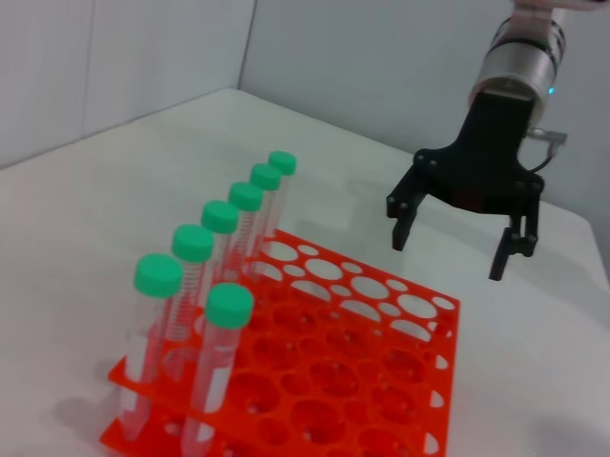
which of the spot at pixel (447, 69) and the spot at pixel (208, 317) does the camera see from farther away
the spot at pixel (447, 69)
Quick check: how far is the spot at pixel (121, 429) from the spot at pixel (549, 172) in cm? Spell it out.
seventy-five centimetres
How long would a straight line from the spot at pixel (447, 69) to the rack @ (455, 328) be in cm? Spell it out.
fifty-five centimetres
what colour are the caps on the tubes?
the caps are green.
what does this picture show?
it shows a robot gripper near a red rack that's partly filled with capped clear tubes on a white table.
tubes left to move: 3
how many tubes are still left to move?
3 tubes
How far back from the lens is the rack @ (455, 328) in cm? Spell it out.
forty centimetres
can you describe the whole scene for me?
a red rack with lots of round holes sits on a white surface, holding several clear capped tubes along one side and one more beside them. a robot arm with a black gripper hangs over the surface at the upper right. the gripper's fingers are open and it isn't holding anything.
